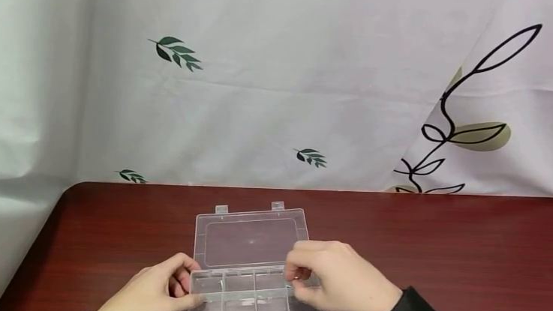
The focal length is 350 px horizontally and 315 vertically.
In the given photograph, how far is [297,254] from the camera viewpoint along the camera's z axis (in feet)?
1.333

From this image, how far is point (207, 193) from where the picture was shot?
0.669 metres

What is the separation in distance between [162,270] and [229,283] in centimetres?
11.1

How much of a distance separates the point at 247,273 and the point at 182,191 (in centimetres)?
24.0

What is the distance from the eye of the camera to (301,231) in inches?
23.46

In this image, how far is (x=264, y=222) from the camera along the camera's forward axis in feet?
2.007

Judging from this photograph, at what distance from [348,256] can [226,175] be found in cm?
33.7

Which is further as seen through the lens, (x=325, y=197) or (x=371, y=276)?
(x=325, y=197)

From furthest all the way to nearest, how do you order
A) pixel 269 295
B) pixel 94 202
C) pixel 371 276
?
pixel 94 202 > pixel 269 295 > pixel 371 276

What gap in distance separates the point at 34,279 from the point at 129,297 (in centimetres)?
21.1

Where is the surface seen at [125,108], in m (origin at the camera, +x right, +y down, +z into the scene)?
(-0.228, -0.077, 0.533)

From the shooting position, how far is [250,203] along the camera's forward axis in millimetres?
642

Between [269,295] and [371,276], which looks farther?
[269,295]

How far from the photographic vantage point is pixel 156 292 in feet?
1.419

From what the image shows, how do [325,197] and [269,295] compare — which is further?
[325,197]

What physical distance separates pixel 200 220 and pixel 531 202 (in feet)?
2.028

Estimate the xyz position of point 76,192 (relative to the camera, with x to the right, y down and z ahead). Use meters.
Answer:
(-0.386, 0.079, 0.654)

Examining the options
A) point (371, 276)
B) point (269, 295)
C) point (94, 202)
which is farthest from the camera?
point (94, 202)

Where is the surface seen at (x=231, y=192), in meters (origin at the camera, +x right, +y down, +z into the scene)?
(-0.089, 0.081, 0.677)

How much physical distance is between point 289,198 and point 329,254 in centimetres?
27.7

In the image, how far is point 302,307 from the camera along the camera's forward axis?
48.7 centimetres

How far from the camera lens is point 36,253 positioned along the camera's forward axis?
21.47 inches

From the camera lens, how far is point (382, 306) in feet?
1.165
